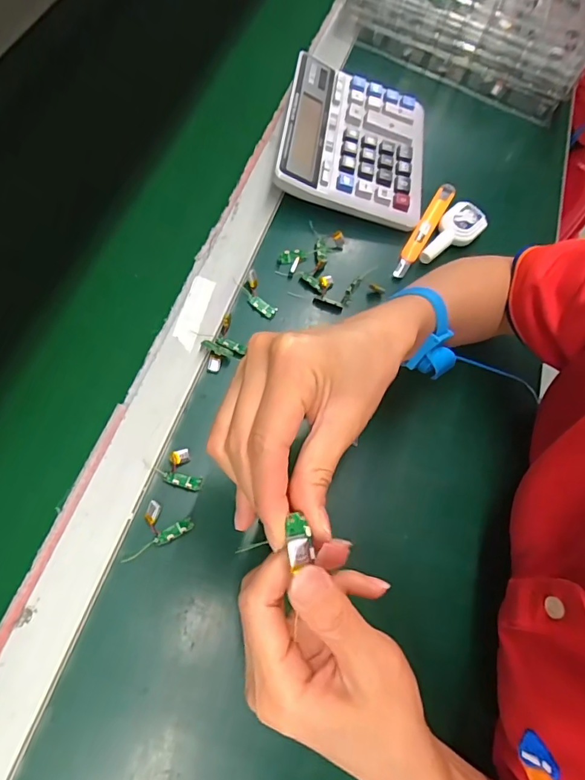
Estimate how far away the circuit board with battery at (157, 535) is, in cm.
33.8
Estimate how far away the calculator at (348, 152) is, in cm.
50.6
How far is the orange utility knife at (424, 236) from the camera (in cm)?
49.6
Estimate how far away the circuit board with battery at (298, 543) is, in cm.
20.3
